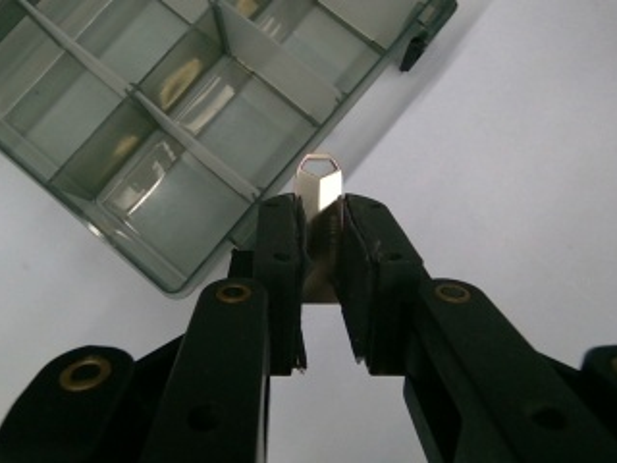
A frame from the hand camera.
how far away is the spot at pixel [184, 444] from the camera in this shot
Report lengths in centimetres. 4.6 cm.
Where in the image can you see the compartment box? [78, 126]
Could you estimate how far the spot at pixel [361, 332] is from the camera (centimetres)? 8.3 cm.
